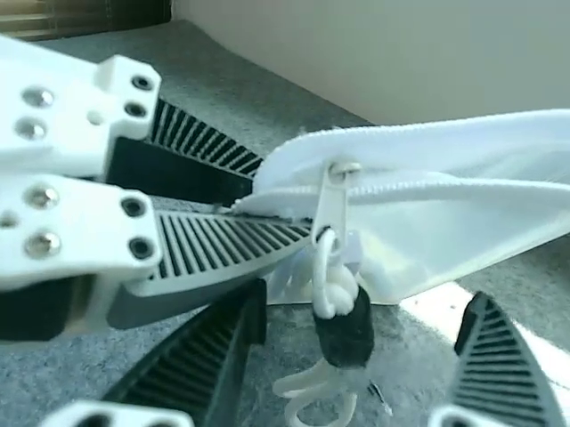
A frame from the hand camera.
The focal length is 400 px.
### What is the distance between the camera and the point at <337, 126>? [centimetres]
51.8

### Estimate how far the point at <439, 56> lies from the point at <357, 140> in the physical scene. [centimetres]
39.1

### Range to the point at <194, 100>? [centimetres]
51.6

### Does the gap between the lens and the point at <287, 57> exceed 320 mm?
yes

